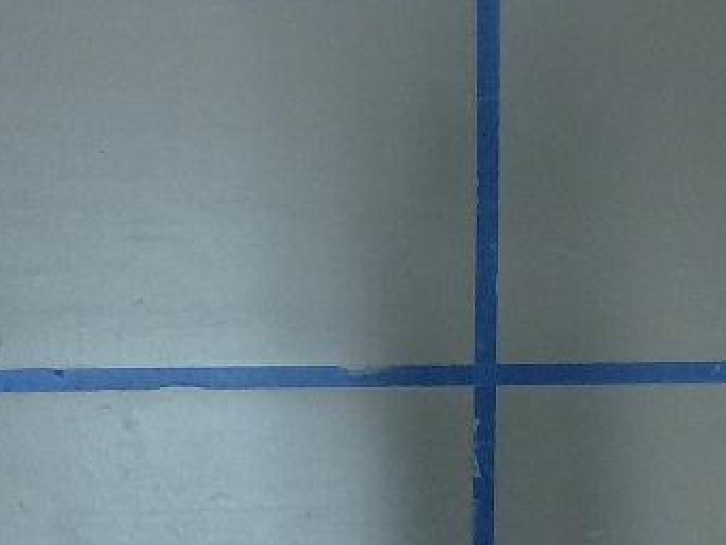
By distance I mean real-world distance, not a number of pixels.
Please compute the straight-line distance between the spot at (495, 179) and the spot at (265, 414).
0.145 meters.

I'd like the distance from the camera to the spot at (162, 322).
0.434 meters.

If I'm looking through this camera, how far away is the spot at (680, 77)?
0.426 meters.

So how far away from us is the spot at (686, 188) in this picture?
0.433 meters.

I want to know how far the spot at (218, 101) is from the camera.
0.422 meters.

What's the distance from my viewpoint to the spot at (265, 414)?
0.441 meters.

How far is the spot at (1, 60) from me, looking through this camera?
0.417 meters.

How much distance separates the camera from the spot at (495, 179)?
0.430 meters.

